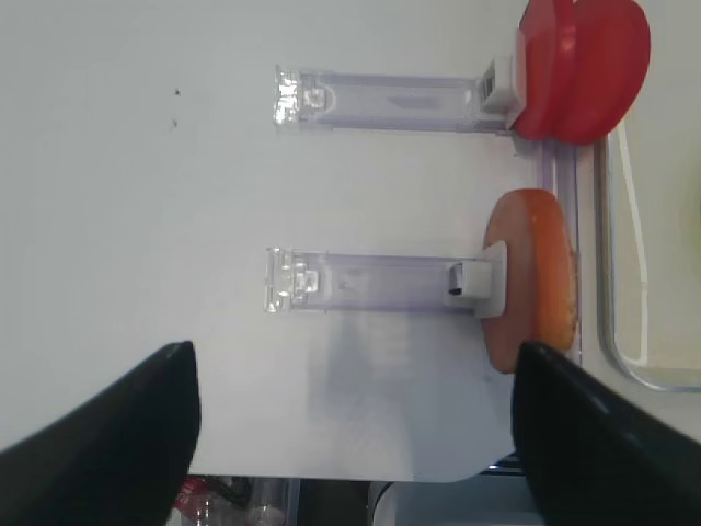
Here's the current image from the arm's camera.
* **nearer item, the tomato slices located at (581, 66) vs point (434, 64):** the tomato slices located at (581, 66)
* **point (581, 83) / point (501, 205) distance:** 3 in
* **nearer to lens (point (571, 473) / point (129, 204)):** point (571, 473)
